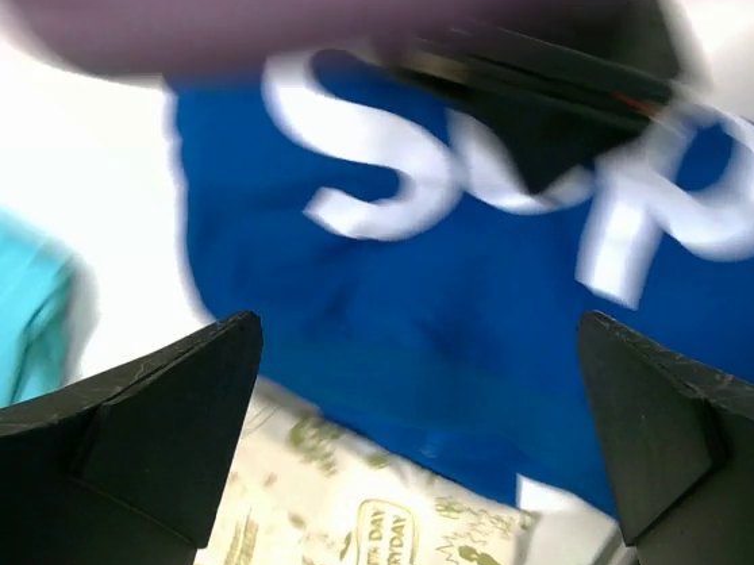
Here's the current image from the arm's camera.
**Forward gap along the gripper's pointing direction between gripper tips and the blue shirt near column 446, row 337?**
0.080 metres

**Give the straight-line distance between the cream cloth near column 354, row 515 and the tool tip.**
0.209 metres

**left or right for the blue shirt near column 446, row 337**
right

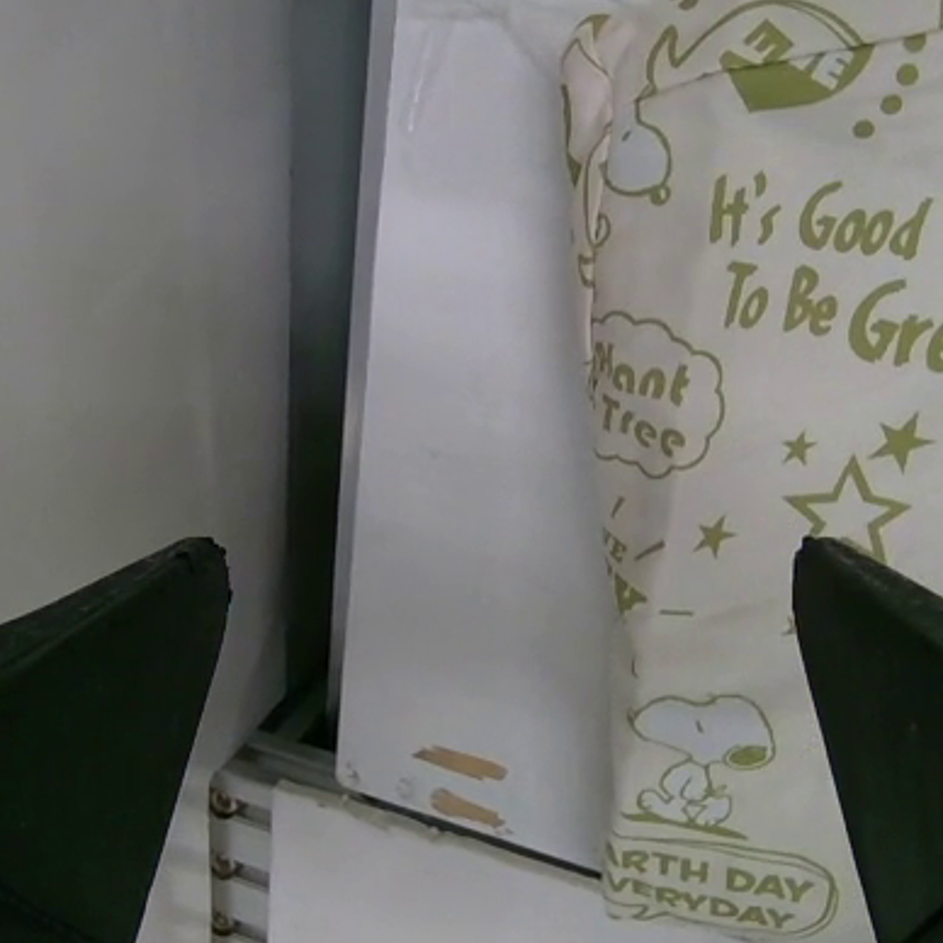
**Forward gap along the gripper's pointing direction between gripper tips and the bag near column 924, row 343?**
0.068 metres

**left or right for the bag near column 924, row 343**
right

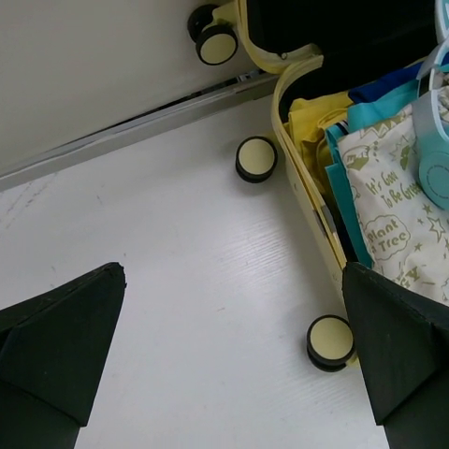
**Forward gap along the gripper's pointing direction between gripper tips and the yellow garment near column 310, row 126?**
0.277 metres

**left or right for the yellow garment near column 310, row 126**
right

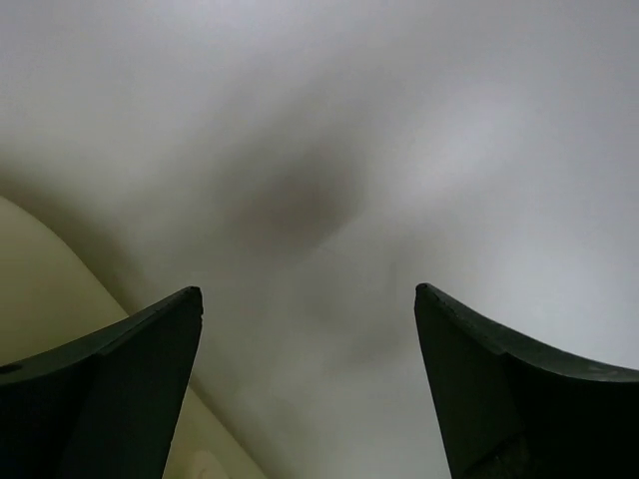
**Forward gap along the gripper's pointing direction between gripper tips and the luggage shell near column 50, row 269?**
0.012 metres

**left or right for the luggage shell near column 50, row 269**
left

